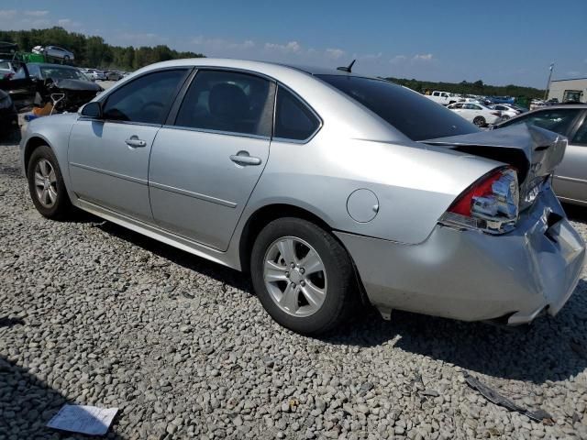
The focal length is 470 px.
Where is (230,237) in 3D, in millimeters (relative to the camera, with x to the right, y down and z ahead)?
(-402, 114, 2980)

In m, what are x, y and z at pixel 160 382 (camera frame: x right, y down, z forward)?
(-0.66, 0.81, 2.33)

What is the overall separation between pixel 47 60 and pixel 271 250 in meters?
44.8

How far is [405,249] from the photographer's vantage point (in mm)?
2273

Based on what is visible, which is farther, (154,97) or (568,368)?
(154,97)

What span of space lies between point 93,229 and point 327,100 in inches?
110

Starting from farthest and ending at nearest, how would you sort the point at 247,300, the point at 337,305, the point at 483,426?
1. the point at 247,300
2. the point at 337,305
3. the point at 483,426

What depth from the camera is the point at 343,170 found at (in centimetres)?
242

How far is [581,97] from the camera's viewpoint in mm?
60969

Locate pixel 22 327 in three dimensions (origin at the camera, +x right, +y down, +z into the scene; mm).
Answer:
(-1566, 623, 2691)

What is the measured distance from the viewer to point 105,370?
2377 millimetres

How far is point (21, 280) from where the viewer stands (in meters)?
3.27

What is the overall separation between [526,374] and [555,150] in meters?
1.28

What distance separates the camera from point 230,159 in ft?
9.41

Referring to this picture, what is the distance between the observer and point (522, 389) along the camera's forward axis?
245cm

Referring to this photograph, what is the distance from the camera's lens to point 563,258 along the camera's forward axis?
2.54 m

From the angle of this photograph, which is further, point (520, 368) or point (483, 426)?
point (520, 368)

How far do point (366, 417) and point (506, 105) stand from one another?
37445 mm

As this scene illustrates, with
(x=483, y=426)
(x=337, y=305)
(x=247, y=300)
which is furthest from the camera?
(x=247, y=300)

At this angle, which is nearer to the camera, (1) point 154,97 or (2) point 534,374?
(2) point 534,374

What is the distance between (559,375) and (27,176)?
4.81 meters

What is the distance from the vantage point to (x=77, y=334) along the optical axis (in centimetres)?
268

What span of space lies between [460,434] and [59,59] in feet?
168
